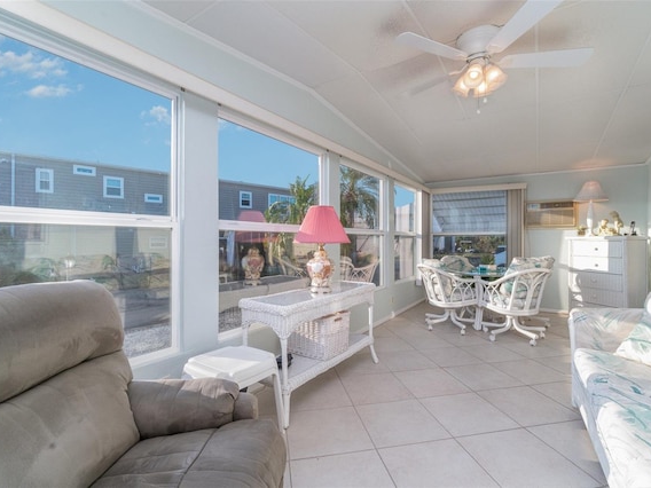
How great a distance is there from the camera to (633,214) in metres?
4.13

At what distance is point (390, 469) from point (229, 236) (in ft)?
5.73

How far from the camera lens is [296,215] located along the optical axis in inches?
112

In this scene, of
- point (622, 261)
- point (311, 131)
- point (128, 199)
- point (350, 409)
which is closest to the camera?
point (128, 199)

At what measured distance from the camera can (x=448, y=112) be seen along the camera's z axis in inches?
120

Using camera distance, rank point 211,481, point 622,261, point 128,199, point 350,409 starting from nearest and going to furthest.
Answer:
1. point 211,481
2. point 128,199
3. point 350,409
4. point 622,261

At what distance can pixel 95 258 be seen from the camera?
5.29 feet

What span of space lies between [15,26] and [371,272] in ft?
12.0

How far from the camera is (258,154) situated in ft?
8.09

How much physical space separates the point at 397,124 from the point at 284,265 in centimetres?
206

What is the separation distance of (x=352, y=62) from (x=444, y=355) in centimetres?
278

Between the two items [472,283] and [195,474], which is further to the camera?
[472,283]

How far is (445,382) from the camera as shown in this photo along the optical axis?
240cm

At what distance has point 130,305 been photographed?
1.76 m

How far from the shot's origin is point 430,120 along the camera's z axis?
3.26 meters

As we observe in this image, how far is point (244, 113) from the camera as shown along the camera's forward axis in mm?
2226

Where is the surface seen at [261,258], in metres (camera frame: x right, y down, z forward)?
(-0.53, 0.12, 2.52)

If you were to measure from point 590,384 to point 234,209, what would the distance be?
92.7 inches

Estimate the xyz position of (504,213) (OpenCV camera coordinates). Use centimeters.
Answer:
(310, -52, 503)

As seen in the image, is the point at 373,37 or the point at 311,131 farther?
the point at 311,131

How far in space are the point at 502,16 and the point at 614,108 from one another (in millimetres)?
2027

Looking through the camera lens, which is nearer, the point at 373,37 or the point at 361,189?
the point at 373,37

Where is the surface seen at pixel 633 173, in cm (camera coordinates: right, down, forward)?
(441, -101, 412)
